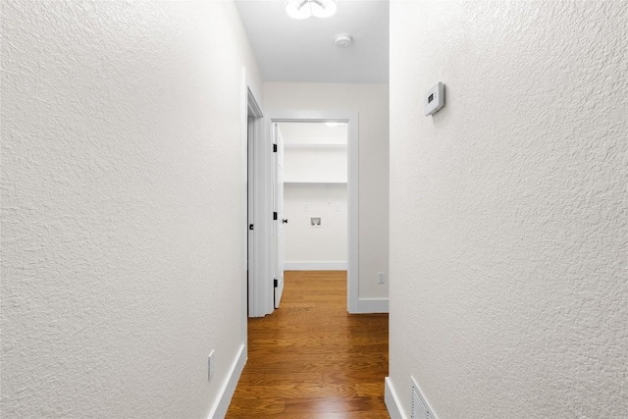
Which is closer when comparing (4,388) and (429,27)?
(4,388)

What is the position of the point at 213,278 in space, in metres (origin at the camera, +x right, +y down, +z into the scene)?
(-0.47, 0.32, 1.36)

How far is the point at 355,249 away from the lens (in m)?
2.85

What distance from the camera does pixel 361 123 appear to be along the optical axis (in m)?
2.86

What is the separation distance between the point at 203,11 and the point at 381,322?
2568 mm

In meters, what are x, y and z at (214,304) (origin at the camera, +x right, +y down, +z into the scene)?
(-0.47, 0.45, 1.38)

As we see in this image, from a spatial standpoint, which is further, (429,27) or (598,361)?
(429,27)

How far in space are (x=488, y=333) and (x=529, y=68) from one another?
574 millimetres

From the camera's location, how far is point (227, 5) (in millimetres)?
1568

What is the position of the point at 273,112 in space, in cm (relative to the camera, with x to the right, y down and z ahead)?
(-39, -93, 278)

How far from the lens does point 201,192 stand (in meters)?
1.22

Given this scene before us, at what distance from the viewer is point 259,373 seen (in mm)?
1822

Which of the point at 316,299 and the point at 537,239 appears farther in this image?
the point at 316,299

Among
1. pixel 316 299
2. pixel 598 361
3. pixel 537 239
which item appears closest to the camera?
pixel 598 361

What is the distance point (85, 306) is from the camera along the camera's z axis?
573 mm

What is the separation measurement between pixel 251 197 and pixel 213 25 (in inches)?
59.9

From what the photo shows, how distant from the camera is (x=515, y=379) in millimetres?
590

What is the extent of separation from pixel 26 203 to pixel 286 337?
2134mm

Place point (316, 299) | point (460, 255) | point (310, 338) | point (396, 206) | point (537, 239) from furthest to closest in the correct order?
point (316, 299) > point (310, 338) > point (396, 206) > point (460, 255) > point (537, 239)

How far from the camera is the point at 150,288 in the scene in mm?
812

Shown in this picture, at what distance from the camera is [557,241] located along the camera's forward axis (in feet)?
1.60

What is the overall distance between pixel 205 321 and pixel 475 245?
43.1 inches

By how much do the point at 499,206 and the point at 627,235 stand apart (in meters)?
0.26
